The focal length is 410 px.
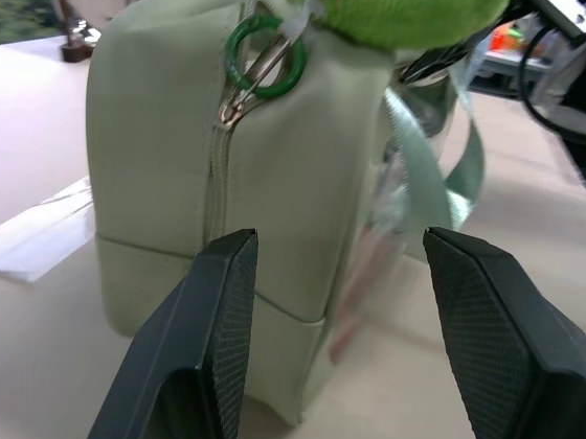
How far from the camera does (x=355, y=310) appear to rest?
0.774 ft

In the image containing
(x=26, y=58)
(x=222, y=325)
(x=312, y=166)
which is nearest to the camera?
(x=222, y=325)

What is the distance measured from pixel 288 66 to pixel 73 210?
0.211 metres

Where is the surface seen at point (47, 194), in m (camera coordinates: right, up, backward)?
(-0.166, 0.017, -0.279)

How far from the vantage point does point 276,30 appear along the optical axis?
0.114 meters

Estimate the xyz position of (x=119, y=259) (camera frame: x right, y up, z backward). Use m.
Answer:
(-0.066, -0.015, -0.159)

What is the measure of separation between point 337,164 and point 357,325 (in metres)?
0.138

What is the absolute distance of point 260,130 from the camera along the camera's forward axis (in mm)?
118

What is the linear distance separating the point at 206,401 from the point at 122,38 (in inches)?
4.55

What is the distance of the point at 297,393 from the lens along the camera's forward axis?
0.519 ft

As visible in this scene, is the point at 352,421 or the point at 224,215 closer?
the point at 224,215

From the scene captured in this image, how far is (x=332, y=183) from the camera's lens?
4.49 inches

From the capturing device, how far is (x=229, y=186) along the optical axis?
0.128m

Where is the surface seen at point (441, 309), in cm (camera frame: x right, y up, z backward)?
(3.5, -2.1, -9.7)

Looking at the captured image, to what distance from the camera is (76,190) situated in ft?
0.943

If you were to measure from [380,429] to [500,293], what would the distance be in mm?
135

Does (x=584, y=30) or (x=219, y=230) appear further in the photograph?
(x=584, y=30)

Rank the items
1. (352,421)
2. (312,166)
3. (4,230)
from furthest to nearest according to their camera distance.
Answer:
(4,230)
(352,421)
(312,166)

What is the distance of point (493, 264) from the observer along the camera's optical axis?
74 mm

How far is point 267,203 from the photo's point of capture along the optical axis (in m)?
0.124

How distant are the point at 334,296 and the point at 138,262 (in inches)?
2.96

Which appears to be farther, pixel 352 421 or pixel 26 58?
pixel 26 58

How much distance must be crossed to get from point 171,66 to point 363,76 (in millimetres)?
59
